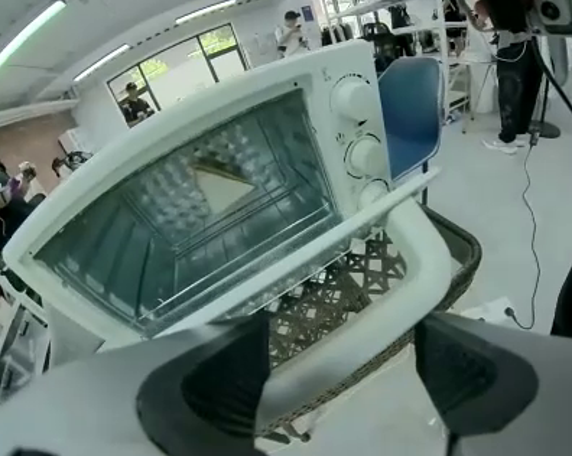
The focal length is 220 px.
Prompt: Can you see a toaster oven? (yes/no)
Response: Yes.

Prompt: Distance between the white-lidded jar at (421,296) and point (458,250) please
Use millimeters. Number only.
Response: No white-lidded jar in this image.

